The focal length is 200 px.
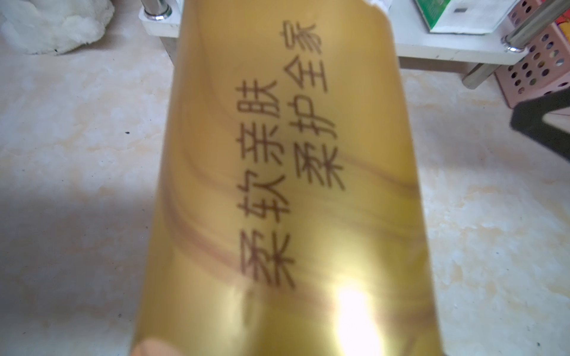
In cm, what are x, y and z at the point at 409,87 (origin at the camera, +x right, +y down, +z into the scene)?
(19.3, -13.2, 31.7)

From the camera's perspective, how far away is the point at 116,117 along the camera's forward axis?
0.843 feet

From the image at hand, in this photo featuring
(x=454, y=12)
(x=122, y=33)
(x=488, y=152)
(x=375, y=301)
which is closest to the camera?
(x=375, y=301)

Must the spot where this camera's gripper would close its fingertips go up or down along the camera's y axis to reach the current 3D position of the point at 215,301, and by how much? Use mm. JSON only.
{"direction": "up", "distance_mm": 22}

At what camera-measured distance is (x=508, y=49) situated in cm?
26.3

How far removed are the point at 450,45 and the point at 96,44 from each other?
49.4 centimetres

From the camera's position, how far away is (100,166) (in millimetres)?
233

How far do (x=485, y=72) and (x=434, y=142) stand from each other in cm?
13.3

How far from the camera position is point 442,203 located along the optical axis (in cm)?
25.0

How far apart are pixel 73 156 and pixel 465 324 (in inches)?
18.31

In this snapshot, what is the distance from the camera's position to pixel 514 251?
0.235 m

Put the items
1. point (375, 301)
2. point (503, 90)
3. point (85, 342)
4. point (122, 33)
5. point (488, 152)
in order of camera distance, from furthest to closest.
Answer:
point (503, 90) → point (122, 33) → point (488, 152) → point (85, 342) → point (375, 301)

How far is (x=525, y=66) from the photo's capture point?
0.994 ft

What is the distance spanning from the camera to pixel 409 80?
322 mm

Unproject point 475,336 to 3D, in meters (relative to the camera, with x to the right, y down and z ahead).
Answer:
(0.189, 0.152, 0.201)

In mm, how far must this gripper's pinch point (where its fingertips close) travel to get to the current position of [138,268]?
185

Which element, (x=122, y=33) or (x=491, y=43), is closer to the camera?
(x=491, y=43)

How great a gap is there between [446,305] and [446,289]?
1.4 cm

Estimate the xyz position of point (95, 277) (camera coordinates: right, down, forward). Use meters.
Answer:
(-0.187, 0.093, 0.194)

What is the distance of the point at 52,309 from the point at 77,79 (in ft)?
0.866

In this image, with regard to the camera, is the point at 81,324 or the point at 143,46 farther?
the point at 143,46

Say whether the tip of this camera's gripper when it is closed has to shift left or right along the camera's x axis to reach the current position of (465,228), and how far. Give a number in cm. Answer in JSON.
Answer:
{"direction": "right", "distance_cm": 21.3}

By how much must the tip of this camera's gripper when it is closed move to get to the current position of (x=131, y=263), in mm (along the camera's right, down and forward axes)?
(-158, 32, 105)

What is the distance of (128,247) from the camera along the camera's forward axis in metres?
0.205

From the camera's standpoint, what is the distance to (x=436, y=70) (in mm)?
335

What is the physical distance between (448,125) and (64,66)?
1.814 feet

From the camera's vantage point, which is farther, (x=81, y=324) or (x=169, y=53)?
(x=169, y=53)
